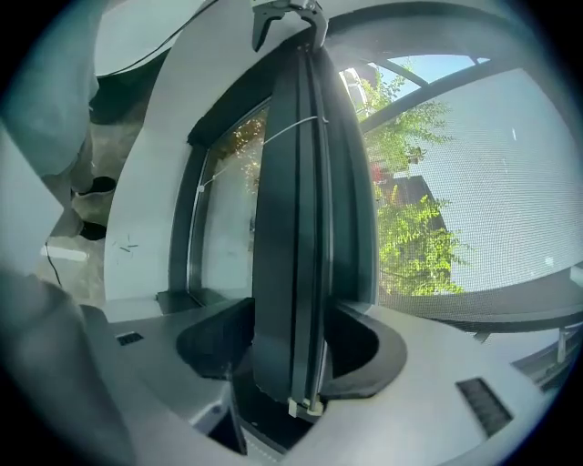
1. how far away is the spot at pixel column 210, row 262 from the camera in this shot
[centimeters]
41.2 centimeters
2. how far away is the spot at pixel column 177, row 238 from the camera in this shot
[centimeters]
50.0 centimeters
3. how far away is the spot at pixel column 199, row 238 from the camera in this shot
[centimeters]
48.2 centimeters
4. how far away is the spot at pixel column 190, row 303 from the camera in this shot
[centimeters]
37.4 centimeters
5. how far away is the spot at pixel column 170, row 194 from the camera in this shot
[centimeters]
49.6 centimeters
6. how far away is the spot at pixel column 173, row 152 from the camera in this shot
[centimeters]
49.3 centimeters
